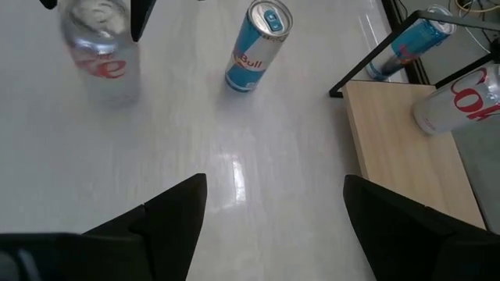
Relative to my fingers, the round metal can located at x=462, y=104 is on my right.
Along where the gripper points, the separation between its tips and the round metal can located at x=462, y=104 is 0.25 meters.
